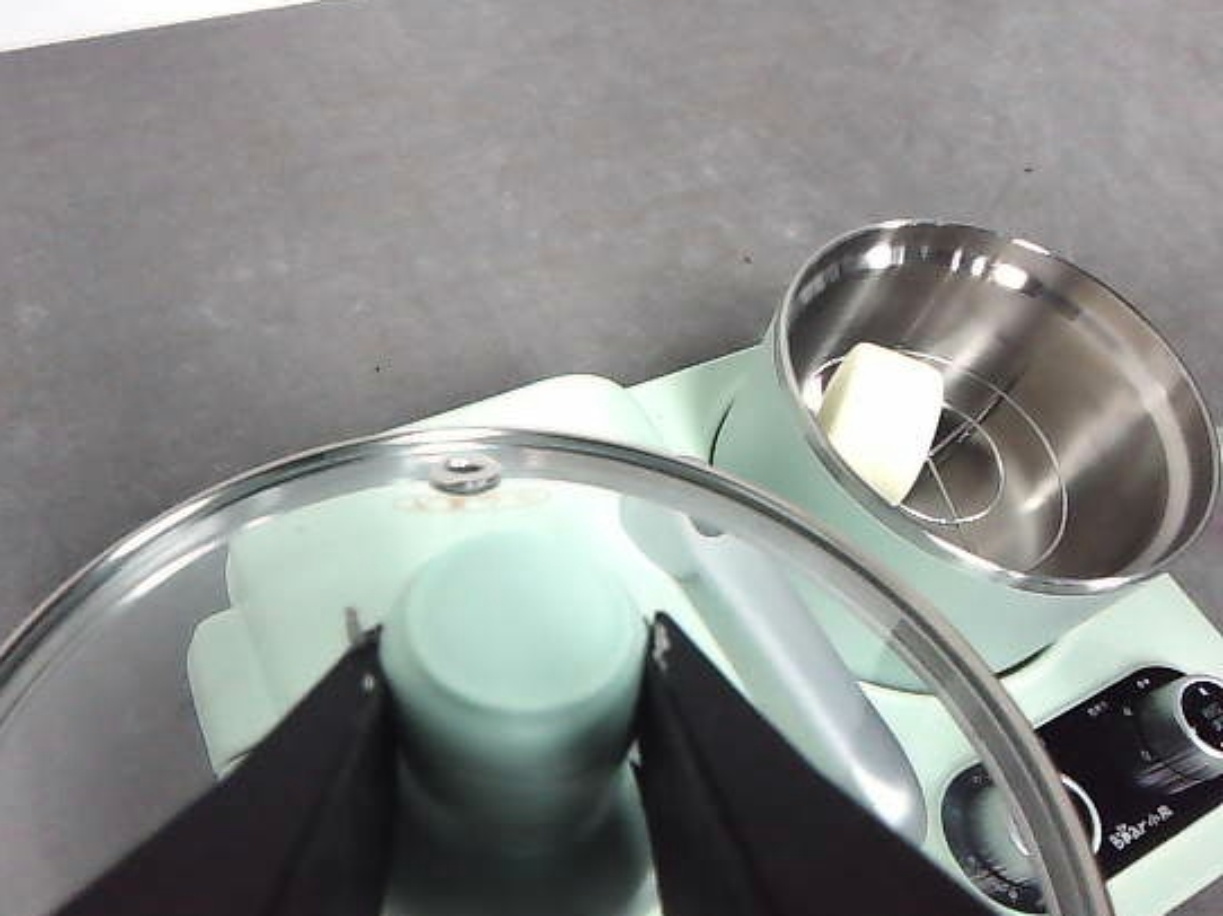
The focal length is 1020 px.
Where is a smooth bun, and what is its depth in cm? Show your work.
Pixel: (878, 416)
Opposite edges: (826, 386), (930, 444)
Size in the image = √((930 − 826)² + (444 − 386)²) = 119 px
Actual size ≈ 4.1 cm
Distance = focal length × actual size / size in the image = 1020 × 4.1 / 119 = 35.1 cm
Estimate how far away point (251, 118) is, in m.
0.59
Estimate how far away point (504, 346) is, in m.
0.52
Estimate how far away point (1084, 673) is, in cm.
39.0
